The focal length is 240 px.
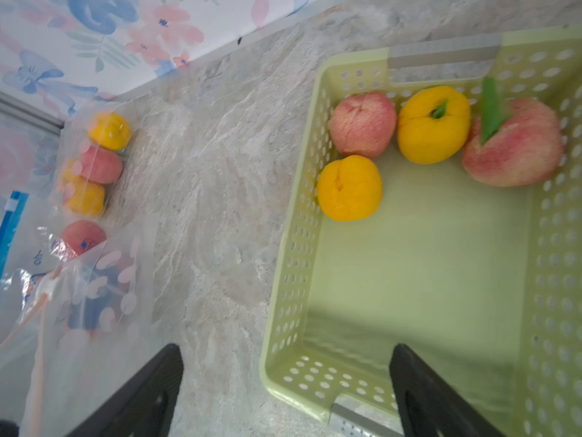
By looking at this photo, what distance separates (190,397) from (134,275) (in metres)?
0.200

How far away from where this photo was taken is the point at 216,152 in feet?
1.289

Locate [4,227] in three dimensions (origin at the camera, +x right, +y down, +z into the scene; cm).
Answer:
(-36.2, 1.1, 30.4)

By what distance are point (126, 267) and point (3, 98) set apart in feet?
1.626

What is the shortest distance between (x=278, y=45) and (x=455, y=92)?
277mm

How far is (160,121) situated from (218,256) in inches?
11.06

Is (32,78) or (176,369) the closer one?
(176,369)

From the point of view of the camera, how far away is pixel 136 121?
484mm

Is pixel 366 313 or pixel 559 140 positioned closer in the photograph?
pixel 559 140

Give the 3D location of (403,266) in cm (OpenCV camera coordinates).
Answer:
(12.1, 4.8, 26.5)

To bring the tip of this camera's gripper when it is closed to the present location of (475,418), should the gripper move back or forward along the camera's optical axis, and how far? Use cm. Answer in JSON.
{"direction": "back", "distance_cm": 3.5}

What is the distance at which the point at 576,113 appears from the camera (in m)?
0.187

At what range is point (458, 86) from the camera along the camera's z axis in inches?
9.16

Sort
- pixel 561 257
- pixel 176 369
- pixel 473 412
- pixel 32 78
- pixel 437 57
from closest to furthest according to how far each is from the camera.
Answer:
1. pixel 473 412
2. pixel 176 369
3. pixel 561 257
4. pixel 437 57
5. pixel 32 78

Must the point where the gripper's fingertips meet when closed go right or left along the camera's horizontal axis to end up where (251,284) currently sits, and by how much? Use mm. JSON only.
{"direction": "left", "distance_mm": 53}

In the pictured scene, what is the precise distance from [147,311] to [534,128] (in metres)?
0.501

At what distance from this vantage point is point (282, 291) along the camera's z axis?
0.754 ft

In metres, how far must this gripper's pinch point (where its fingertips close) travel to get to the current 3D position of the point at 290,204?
0.154

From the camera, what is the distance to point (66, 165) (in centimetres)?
43.7

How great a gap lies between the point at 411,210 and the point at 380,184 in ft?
0.174

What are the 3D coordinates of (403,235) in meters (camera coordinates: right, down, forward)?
(0.123, 0.017, 0.271)

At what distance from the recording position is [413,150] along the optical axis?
0.244 m

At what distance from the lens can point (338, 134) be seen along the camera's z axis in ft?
0.869

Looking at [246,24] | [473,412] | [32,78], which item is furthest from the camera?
[32,78]

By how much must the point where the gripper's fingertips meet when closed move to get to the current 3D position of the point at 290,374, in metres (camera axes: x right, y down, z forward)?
(0.000, 0.082, 0.128)

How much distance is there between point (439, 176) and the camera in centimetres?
26.8

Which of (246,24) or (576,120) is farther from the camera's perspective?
(246,24)
